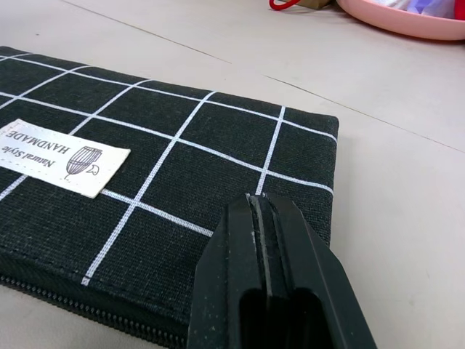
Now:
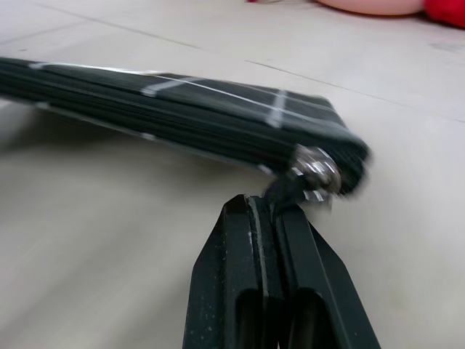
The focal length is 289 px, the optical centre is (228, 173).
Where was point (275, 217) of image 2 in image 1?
on the gripper
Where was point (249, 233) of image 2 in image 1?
on the gripper
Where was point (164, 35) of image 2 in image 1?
[174, 38]
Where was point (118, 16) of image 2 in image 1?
[126, 11]
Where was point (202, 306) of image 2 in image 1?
on the gripper
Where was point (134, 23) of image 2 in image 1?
[142, 20]
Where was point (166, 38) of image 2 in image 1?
[176, 40]
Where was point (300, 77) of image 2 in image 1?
[334, 104]
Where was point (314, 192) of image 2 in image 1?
moved
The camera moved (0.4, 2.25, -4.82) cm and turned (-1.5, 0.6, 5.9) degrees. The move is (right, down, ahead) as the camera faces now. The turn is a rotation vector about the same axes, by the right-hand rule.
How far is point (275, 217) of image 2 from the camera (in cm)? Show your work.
Match in image 1: it moves with the camera, so can't triangulate
Depth: about 7.4 cm
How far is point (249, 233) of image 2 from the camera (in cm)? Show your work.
Match in image 1: it moves with the camera, so can't triangulate
Depth: about 6.8 cm
